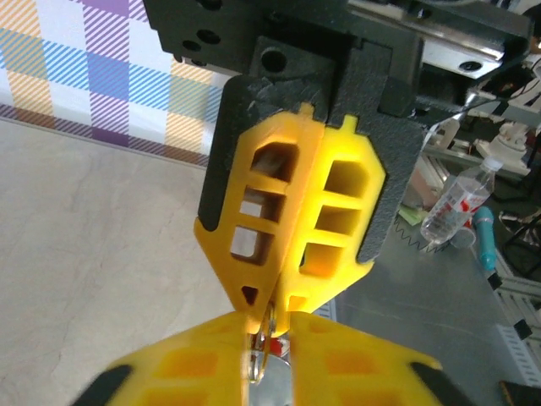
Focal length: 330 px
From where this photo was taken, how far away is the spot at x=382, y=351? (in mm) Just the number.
68
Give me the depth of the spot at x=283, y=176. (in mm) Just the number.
87
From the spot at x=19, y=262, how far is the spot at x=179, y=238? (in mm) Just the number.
234
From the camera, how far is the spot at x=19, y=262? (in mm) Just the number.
477
